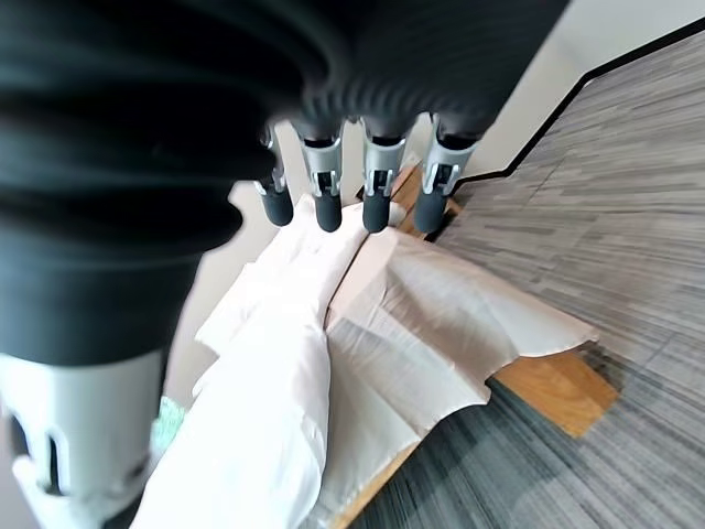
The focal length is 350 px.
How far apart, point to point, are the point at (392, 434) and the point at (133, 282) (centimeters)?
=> I get 60.6 cm.
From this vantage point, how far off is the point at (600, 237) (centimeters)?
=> Roughly 93.1 cm from the viewpoint.
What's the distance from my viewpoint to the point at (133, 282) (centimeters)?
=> Roughly 5.8 cm.
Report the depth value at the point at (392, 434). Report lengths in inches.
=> That's 23.2 in.
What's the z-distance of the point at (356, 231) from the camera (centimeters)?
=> Maybe 78.2 cm.
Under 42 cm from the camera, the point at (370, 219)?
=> yes
